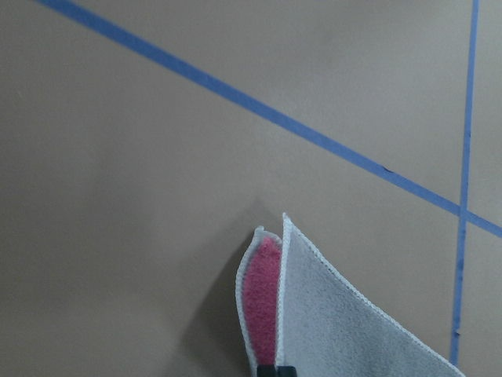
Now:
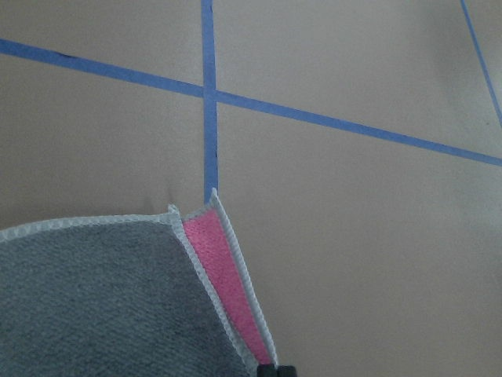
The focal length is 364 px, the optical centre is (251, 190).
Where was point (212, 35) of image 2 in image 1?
[469, 160]
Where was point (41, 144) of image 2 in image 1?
[370, 243]
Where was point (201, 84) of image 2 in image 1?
[458, 203]
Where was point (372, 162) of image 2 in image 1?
out of view
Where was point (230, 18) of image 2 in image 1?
[482, 144]
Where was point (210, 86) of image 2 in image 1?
[464, 205]
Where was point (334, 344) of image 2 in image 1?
out of view
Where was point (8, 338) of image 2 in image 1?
out of view
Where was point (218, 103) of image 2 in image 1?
[467, 222]
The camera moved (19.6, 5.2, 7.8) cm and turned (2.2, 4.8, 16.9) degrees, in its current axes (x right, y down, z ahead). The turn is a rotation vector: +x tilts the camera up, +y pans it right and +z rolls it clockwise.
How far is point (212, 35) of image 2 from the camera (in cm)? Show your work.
In image 1: (469, 160)
Lens distortion: small
With the camera's turn undone = (469, 160) rotated by (-2.2, -4.8, -16.9) degrees = (414, 120)
Shift in x = 414 − 212 = 202 px
Pixels from centre = 414 − 251 = 163 px
Depth = (focal length × move right − pixels from centre × move ahead) / shift = (364 × 19.6 − 163 × 7.8) / 202 = (7134.4 − 1271.4) / 202 = 5863 / 202 = 29.0 cm
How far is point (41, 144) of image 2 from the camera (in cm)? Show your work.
In image 1: (370, 243)
Lens distortion: small
With the camera's turn undone = (370, 243) rotated by (-2.2, -4.8, -16.9) degrees = (350, 224)
Shift in x = 350 − 41 = 309 px
Pixels from centre = 350 − 251 = 99 px
Depth = (focal length × move right − pixels from centre × move ahead) / shift = (364 × 19.6 − 99 × 7.8) / 309 = (7134.4 − 772.2) / 309 = 6362.2 / 309 = 20.6 cm
